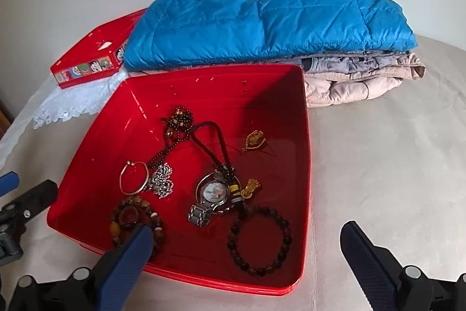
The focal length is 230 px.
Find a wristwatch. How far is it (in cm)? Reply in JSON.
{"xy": [211, 190], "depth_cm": 23.7}
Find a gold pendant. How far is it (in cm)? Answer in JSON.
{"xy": [253, 185], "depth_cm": 24.0}
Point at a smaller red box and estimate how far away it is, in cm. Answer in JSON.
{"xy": [97, 56], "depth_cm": 37.5}
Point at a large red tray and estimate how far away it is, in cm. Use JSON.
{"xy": [245, 97], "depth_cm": 30.6}
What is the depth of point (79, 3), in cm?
46.8
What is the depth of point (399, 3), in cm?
40.0
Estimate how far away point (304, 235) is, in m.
0.141
